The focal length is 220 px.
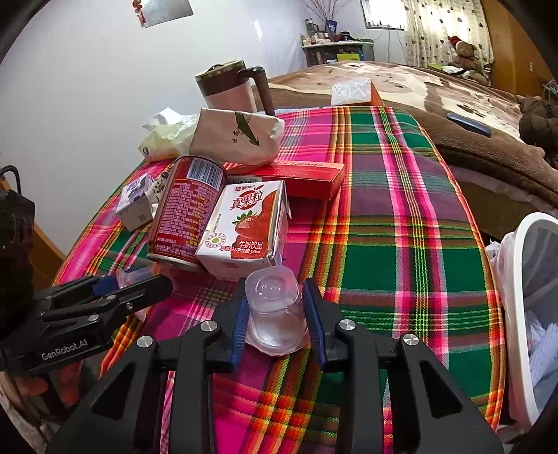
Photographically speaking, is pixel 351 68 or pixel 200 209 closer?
pixel 200 209

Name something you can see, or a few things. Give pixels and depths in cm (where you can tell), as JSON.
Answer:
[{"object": "white trash bin", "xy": [533, 304]}, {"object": "folded paper bag", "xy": [237, 138], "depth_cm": 16.4}, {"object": "red tablet box", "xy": [307, 178], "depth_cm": 15.9}, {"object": "strawberry milk carton", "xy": [244, 230], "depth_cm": 14.1}]

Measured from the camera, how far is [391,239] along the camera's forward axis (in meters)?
0.14

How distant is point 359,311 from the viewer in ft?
0.38

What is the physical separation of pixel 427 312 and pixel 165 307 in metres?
0.19

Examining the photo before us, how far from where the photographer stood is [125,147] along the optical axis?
3.143ft

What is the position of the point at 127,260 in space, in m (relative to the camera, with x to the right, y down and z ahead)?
(-0.163, 0.031, 0.202)

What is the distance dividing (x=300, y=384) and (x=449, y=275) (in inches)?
4.69

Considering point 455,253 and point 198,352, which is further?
point 455,253

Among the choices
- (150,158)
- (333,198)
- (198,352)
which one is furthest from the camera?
(150,158)

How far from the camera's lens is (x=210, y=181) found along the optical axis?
0.514ft

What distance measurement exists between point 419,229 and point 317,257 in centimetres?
8.3

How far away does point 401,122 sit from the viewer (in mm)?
249

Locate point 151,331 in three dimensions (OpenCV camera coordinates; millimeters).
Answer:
(-97, 78, 138)

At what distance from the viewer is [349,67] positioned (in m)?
1.00

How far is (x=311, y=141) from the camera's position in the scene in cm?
27.0

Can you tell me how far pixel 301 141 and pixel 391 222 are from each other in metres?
0.18

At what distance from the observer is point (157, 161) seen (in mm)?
389
